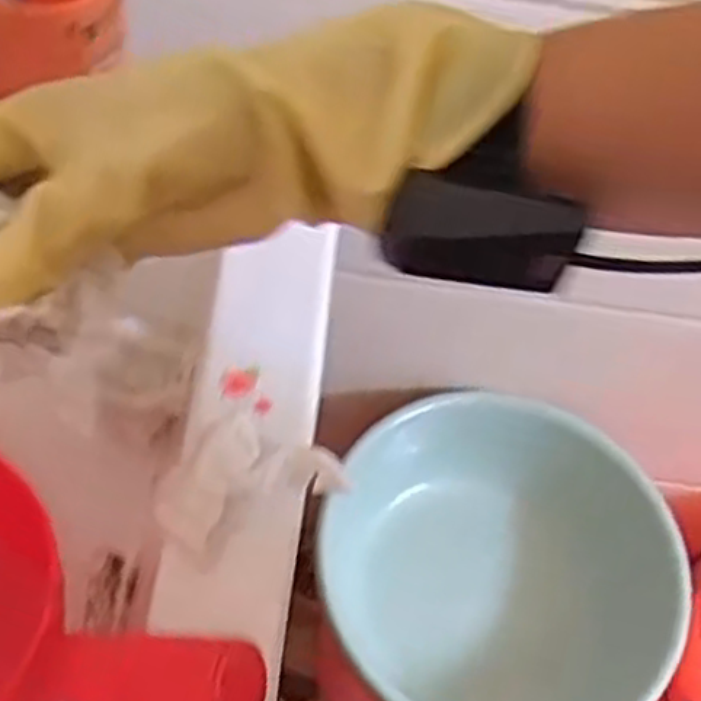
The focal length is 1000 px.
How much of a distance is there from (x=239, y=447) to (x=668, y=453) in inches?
33.12

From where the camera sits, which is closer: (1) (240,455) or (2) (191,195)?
(2) (191,195)

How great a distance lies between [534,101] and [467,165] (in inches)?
1.45

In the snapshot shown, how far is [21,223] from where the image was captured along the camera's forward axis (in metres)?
0.31

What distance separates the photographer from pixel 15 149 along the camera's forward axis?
1.115ft

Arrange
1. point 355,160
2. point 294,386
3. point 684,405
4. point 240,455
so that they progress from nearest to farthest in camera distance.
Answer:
point 355,160 < point 240,455 < point 294,386 < point 684,405

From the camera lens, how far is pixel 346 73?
359mm

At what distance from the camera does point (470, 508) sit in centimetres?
112.7

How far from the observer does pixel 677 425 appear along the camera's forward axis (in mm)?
1145

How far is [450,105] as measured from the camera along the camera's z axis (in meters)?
0.35

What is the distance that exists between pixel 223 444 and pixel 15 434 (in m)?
0.15

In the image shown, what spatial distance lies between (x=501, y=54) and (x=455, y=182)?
1.86 inches

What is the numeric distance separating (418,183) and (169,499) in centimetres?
19.8

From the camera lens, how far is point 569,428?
3.562ft

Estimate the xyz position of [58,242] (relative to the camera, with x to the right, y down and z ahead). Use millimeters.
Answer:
(-95, -35, 318)

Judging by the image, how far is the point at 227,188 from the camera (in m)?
0.36

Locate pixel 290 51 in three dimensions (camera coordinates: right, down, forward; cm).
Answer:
(-2.1, -10.2, 34.8)

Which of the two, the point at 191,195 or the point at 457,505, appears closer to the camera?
the point at 191,195

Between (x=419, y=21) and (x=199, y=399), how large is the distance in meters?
0.23

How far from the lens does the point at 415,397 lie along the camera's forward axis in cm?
113.2

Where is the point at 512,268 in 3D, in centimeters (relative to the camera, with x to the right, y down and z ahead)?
(5.5, -2.8, 35.4)

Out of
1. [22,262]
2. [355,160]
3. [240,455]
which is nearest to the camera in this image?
[22,262]
